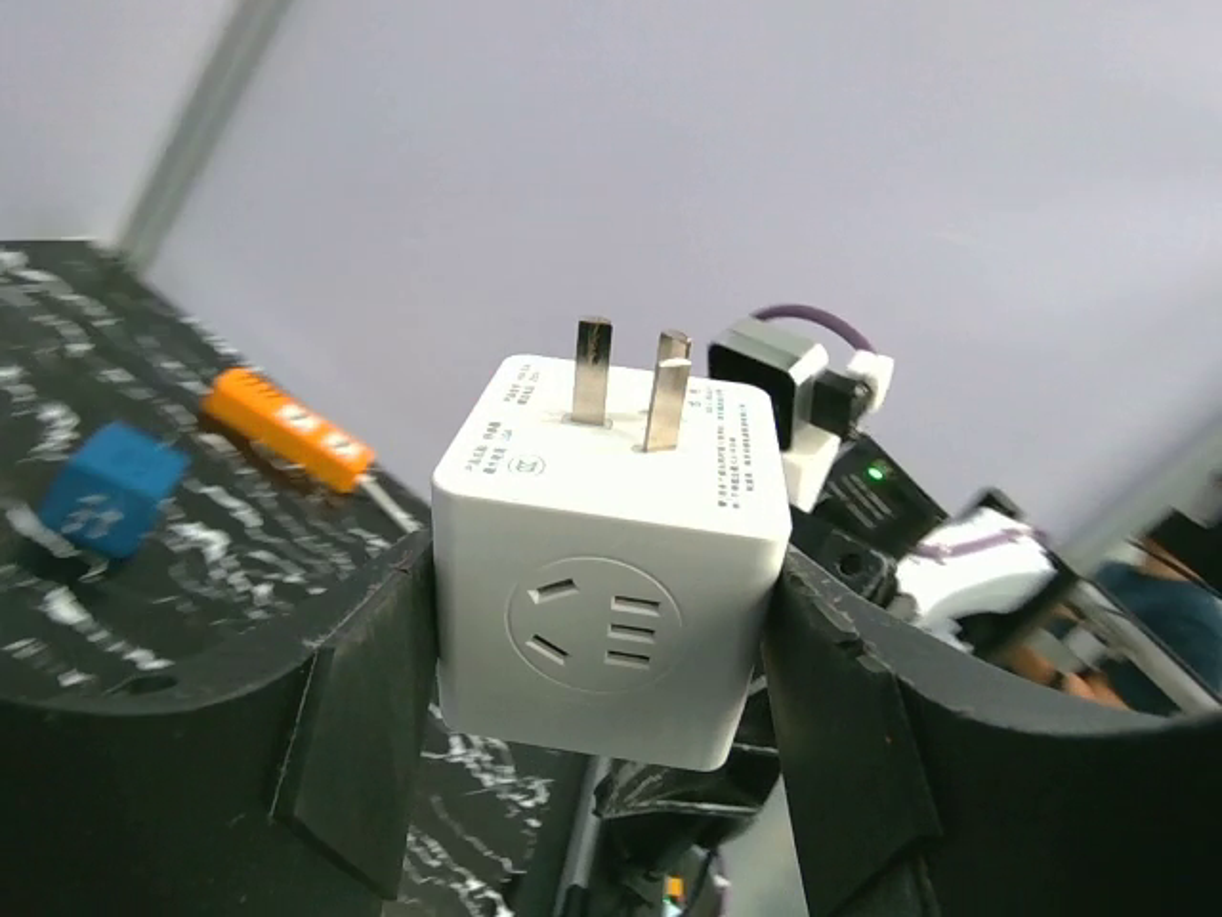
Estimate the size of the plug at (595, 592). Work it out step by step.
Physical size ≈ 7.8 cm
Opposite edges: (570, 748), (633, 370)
Apparent size = √((633 − 570)² + (748 − 370)²) = 383 px
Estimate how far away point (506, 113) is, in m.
0.754
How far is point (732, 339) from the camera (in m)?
0.290
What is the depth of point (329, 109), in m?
0.774
